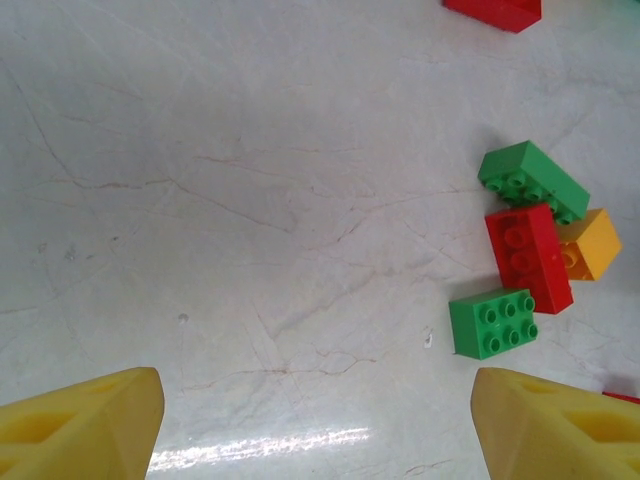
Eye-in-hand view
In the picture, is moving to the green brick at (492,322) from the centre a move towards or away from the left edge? Away from
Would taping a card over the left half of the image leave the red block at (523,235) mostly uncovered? Yes
